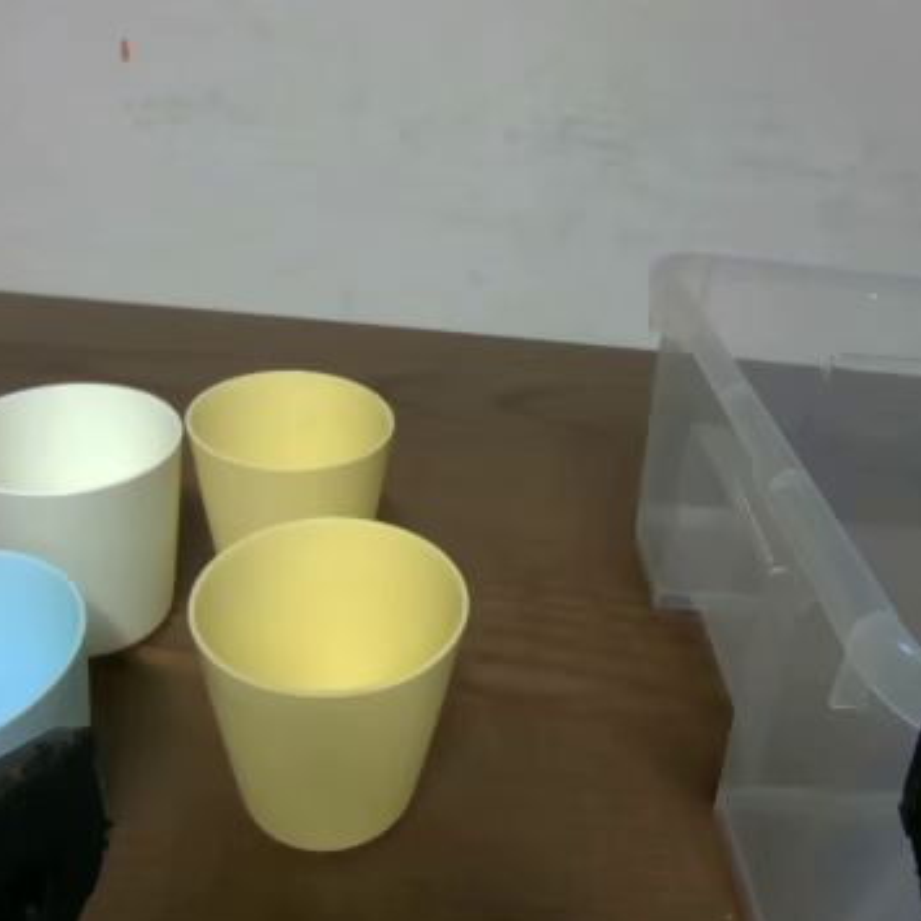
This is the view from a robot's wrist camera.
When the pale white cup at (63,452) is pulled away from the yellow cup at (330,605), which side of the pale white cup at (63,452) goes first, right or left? Left.
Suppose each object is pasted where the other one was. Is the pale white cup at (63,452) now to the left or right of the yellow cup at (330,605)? Right.
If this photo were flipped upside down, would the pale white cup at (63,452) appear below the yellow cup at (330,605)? Yes.
